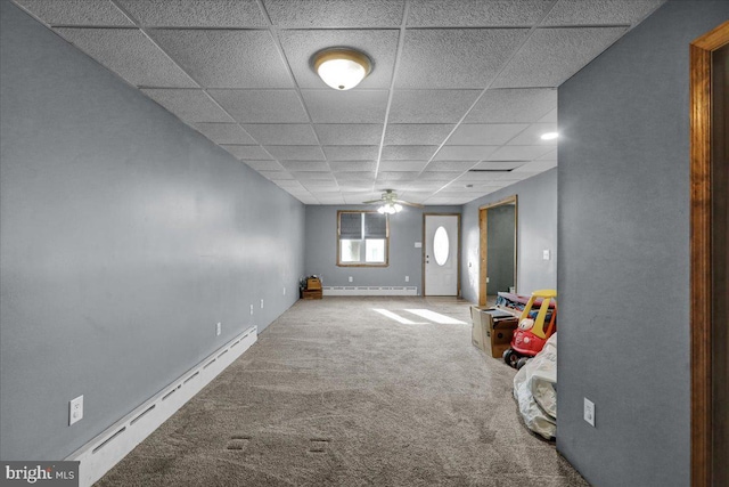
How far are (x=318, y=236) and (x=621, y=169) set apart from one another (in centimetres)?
771

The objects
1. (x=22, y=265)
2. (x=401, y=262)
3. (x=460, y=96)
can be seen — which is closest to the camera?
(x=22, y=265)

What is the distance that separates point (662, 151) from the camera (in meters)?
1.51

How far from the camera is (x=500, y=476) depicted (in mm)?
2035

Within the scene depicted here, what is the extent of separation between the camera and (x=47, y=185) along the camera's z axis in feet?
5.64

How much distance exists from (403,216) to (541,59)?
23.3 feet

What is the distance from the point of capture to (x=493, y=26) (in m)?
1.70

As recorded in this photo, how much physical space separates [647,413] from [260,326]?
4628 millimetres

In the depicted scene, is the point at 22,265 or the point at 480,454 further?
the point at 480,454

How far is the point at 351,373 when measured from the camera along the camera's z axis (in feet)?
11.8

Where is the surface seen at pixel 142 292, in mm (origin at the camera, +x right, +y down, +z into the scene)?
(-1574, 348, 2457)

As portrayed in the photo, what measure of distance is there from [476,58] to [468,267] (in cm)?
693

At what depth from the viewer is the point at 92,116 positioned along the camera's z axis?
199 cm

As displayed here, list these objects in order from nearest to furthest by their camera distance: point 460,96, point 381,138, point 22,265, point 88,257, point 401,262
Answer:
point 22,265
point 88,257
point 460,96
point 381,138
point 401,262

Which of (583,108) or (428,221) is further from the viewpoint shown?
(428,221)

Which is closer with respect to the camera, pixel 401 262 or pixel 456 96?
pixel 456 96

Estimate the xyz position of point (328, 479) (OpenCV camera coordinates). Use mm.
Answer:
(-206, 1352, 1983)

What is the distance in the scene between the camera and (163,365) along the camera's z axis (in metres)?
2.71

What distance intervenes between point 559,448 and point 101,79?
12.1ft

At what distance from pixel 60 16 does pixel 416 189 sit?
5.42 meters

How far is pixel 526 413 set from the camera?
262cm

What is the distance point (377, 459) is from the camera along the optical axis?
2184mm

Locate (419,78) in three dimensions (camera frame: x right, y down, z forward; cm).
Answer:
(35, -105, 219)
